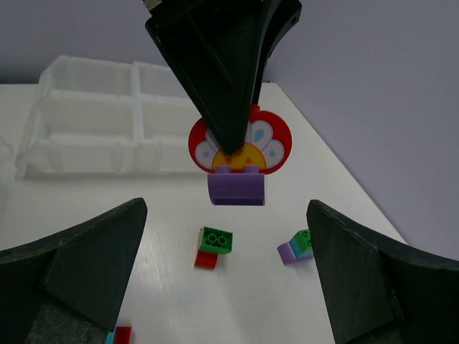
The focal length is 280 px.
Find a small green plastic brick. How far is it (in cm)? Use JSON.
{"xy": [216, 240], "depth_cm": 42.0}
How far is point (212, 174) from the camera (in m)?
0.156
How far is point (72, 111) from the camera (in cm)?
49.4
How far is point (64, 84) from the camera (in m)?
0.571
